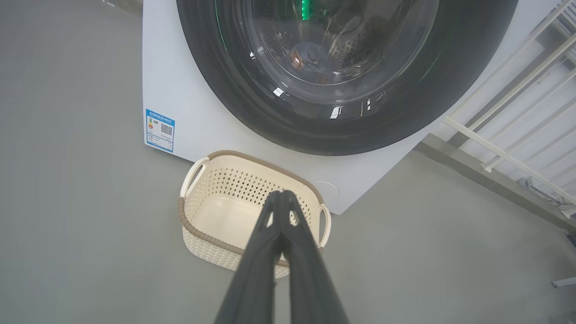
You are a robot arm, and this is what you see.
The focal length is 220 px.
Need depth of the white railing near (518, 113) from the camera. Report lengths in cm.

135.5 cm.

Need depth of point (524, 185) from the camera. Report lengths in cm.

167.9 cm.

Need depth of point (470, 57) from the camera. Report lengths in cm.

32.4 cm.

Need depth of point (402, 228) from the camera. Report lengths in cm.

83.9 cm.

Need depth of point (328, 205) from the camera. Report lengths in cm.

67.2 cm.

